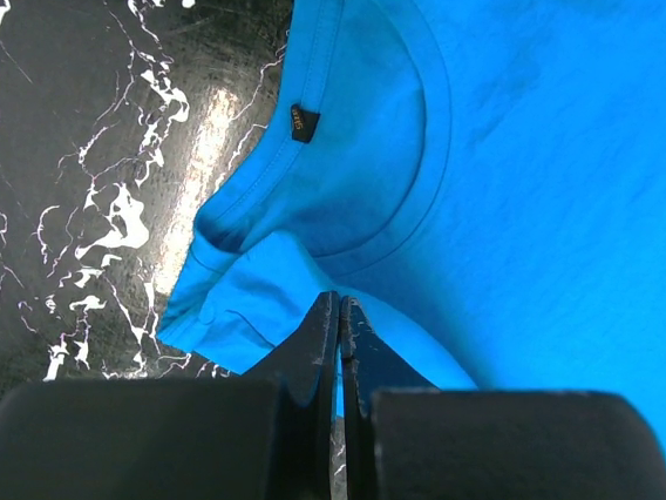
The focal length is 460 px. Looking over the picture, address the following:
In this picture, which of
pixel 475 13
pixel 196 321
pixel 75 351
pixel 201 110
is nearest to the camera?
pixel 475 13

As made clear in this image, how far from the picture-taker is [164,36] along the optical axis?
237 millimetres

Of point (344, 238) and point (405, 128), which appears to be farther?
point (344, 238)

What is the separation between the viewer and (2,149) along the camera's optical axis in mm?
260

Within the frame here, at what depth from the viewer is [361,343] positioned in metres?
0.10

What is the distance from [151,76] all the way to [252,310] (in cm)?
14.1

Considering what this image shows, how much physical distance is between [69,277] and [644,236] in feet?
1.16

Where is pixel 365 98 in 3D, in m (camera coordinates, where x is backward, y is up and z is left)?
(-0.239, 0.080, -0.017)

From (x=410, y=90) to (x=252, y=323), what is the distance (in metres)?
0.16

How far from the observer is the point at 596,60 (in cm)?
22.9

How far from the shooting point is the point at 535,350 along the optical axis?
30.2 cm

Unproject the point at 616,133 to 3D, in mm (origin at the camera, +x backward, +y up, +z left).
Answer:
(-243, 64, -155)

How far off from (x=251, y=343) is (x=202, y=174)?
10.7cm

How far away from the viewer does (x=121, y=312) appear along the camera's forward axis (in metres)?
0.30

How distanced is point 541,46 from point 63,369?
1.160ft

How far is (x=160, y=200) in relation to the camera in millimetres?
269

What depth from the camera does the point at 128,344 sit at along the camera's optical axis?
1.005 feet

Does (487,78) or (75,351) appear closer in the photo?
(487,78)

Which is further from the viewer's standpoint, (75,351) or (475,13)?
(75,351)

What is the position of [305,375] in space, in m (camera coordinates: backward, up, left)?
(-0.083, -0.023, 0.005)

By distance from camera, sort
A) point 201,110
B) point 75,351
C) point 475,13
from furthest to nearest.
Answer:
point 75,351
point 201,110
point 475,13

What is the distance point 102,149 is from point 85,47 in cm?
5.3

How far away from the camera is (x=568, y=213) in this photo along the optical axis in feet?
0.86
